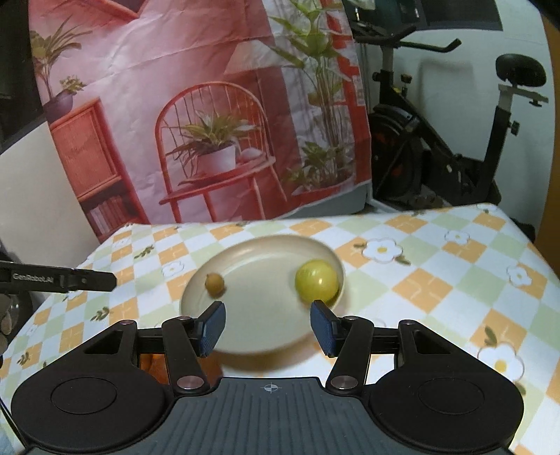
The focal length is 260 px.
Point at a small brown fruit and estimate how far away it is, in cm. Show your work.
Pixel: (214, 284)
Edge pixels: (210, 273), (220, 297)
Size in pixels = √((220 - 210)² + (297 - 273)²) = 26 px
Actual size ≈ 3.4 cm
Distance from the camera = focal length · actual size / size in pixels = 260 · 3.4 / 26 = 34.0 cm
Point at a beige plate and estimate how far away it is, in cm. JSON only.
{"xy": [259, 336], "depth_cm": 26.1}
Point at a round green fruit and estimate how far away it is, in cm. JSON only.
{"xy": [317, 281], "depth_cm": 26.2}
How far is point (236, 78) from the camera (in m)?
0.78
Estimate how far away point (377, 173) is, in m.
1.26
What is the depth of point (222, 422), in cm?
4.4
